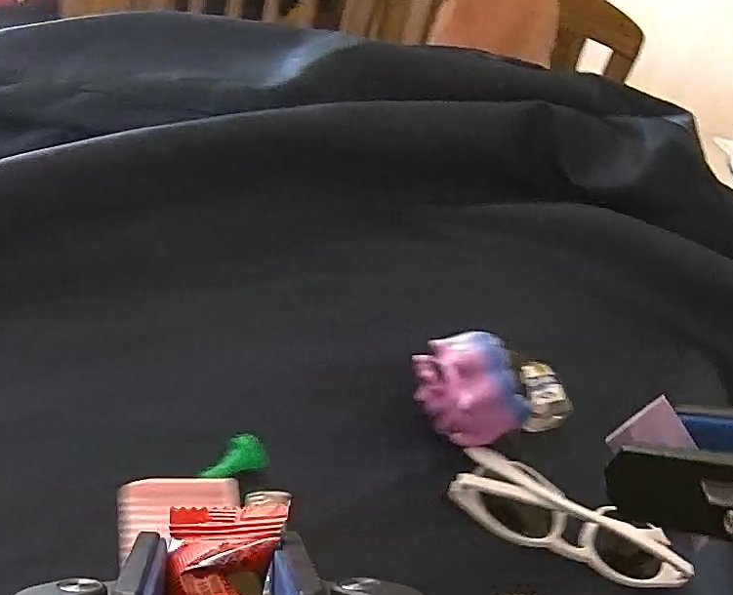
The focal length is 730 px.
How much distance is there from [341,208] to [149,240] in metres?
0.116

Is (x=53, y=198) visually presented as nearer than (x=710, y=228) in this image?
Yes

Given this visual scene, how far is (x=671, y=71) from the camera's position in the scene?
3.677 ft

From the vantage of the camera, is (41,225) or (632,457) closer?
(632,457)

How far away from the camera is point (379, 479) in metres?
0.312

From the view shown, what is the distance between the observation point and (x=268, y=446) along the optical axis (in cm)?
30.7

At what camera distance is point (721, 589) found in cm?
31.2

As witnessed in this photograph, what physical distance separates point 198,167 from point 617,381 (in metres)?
0.262

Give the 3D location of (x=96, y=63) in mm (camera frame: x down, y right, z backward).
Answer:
(-155, -168, -435)

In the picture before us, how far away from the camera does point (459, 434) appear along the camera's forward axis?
0.320 meters

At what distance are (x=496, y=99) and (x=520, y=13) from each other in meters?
0.631

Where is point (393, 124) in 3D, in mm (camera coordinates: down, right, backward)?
(-105, 19, -439)

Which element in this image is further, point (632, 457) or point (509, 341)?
point (509, 341)

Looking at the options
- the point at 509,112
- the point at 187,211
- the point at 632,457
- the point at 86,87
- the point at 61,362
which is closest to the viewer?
the point at 632,457

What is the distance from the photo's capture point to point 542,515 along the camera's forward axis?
0.318m

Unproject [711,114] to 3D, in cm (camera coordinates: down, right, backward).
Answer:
(-29.7, 56.0, -105.6)

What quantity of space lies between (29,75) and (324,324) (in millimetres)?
249

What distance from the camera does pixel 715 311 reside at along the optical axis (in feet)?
1.514

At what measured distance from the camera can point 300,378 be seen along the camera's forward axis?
0.339 metres

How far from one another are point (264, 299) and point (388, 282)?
0.075 m

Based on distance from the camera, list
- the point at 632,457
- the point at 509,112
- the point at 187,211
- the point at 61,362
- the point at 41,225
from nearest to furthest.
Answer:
the point at 632,457 < the point at 61,362 < the point at 41,225 < the point at 187,211 < the point at 509,112

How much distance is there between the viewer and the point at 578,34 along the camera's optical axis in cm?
110.8

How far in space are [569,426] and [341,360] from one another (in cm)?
12.6
